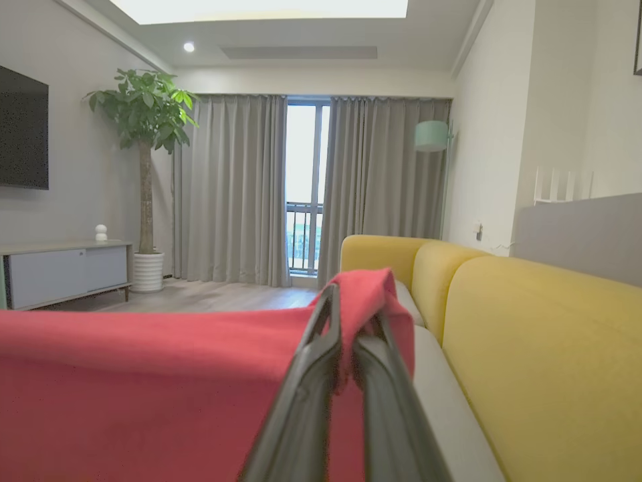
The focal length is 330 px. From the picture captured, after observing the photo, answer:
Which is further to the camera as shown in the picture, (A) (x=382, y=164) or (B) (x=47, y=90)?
(A) (x=382, y=164)

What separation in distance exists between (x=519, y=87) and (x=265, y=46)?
2.414 m

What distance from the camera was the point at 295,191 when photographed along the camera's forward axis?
3.727 meters

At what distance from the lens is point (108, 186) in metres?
2.956

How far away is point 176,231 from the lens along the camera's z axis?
378.5 centimetres

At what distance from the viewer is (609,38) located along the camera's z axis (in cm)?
127.1

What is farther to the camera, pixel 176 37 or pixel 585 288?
pixel 176 37

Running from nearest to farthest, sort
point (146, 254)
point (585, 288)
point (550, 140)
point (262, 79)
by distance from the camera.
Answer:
point (585, 288) → point (550, 140) → point (146, 254) → point (262, 79)

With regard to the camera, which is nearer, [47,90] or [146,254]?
[47,90]

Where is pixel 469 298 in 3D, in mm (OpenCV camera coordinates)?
(484, 189, 1033)

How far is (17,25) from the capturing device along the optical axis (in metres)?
2.189

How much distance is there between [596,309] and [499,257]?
2.283 feet

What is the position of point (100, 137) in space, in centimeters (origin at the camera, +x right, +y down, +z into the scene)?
(-180.4, -84.4, 286.6)

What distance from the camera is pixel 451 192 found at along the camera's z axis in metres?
2.946

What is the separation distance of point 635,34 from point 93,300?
357.1 centimetres

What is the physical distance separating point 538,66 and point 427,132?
1.359 meters

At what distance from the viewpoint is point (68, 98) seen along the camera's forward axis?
2578 mm

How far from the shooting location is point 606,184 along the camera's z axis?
1.216 meters

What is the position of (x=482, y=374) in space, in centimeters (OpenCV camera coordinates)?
(41.4, 34.2, 79.1)

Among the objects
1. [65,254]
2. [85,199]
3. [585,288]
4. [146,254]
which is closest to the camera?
[585,288]

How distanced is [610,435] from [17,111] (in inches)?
119.57

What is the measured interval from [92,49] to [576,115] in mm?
3362

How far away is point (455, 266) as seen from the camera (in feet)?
4.503
